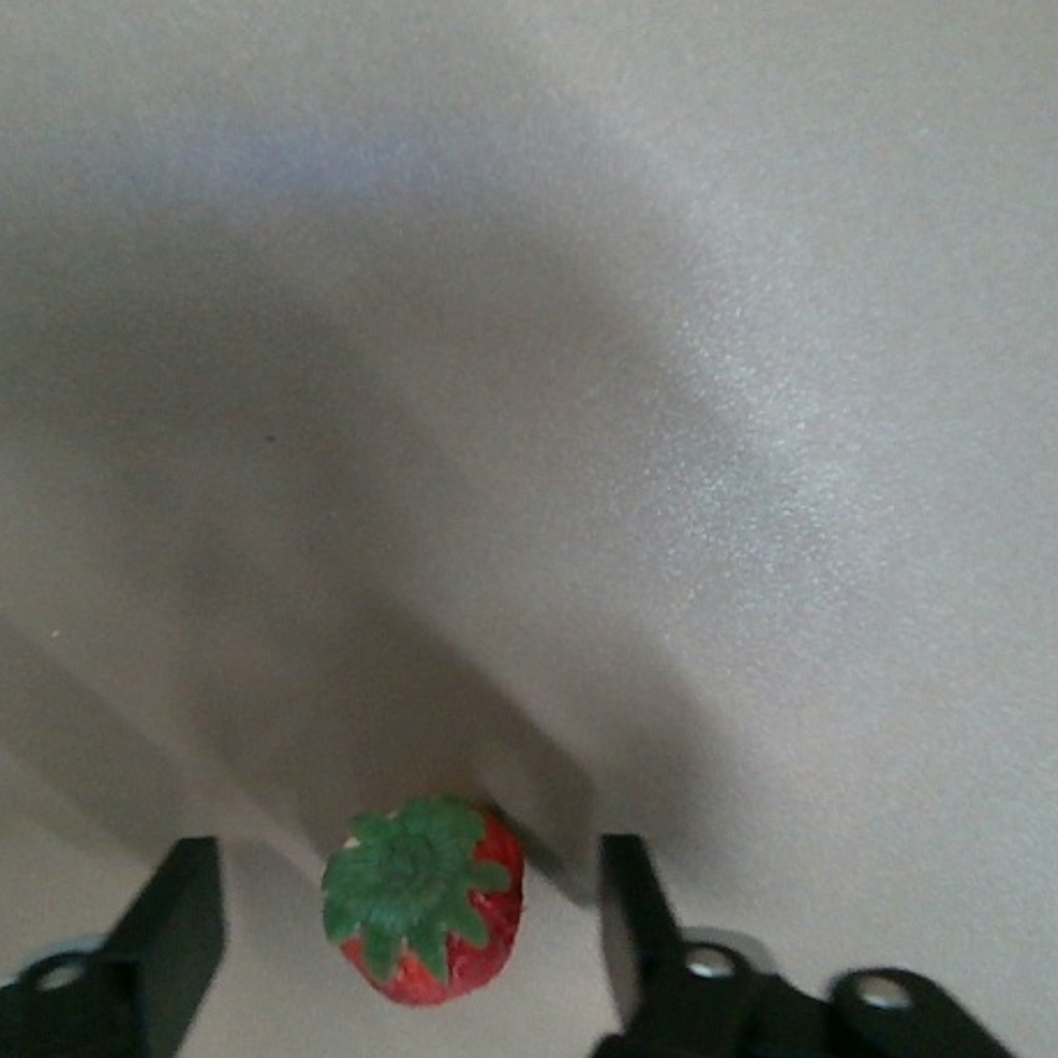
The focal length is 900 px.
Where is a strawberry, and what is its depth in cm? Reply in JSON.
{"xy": [421, 888], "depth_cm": 13.3}
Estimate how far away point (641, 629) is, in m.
0.14
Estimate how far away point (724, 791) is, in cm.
15.1
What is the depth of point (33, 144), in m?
0.13
